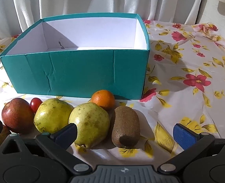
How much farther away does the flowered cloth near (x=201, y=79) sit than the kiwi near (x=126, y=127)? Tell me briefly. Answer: Around 12.3 centimetres deeper.
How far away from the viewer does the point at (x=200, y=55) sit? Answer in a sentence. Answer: It's roughly 40.9 centimetres from the lens.
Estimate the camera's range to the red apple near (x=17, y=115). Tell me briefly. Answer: 20.1 centimetres or so.
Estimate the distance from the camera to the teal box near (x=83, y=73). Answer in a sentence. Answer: The camera is 23.8 centimetres from the teal box near (x=83, y=73).
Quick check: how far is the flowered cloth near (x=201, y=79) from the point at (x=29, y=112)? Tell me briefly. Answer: ~39.1 centimetres
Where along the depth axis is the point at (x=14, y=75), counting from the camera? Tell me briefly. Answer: 25.0 centimetres or so.
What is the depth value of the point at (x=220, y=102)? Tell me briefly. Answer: 27.1 centimetres or so.
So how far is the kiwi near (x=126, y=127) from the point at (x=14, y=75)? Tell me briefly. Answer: Looks like 23.8 centimetres.
